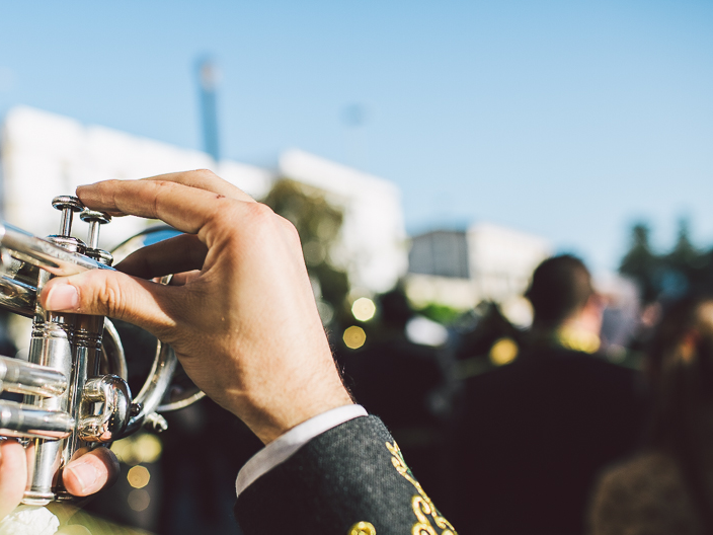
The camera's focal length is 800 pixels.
longest side of the white shirt cuff (inches) = 3.1
camera-to-white shirt cuff distance (inches) = 17.2
